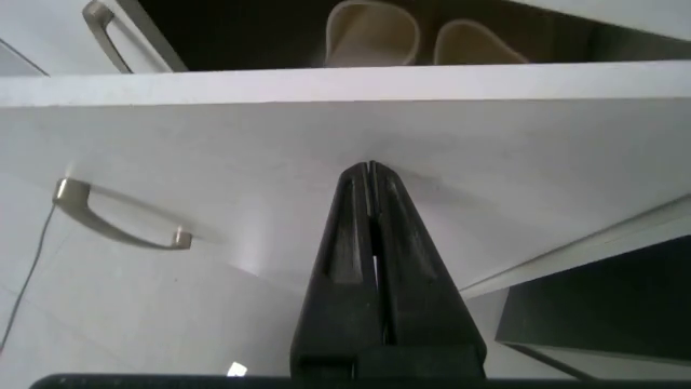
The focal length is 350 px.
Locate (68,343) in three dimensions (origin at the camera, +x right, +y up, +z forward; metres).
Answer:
(-0.745, -0.417, 0.962)

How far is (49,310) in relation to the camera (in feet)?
3.27

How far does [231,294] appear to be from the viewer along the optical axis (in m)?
0.93

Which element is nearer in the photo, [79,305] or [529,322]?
[529,322]

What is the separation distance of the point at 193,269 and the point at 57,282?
1.397ft

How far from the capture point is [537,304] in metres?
0.68

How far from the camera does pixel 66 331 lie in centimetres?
97.2

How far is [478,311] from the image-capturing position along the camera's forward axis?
33.75 inches

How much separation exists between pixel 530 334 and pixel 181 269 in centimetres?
85.3

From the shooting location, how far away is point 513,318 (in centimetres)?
76.4

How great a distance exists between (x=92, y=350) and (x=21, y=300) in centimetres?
29.1

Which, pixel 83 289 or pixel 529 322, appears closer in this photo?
pixel 529 322

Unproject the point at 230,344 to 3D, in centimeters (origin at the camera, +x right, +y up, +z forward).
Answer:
(-28.1, -38.9, 89.4)

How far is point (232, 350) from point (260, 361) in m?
0.08

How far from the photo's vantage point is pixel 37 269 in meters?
1.04

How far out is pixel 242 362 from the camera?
0.88 meters

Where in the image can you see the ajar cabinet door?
(507, 119)
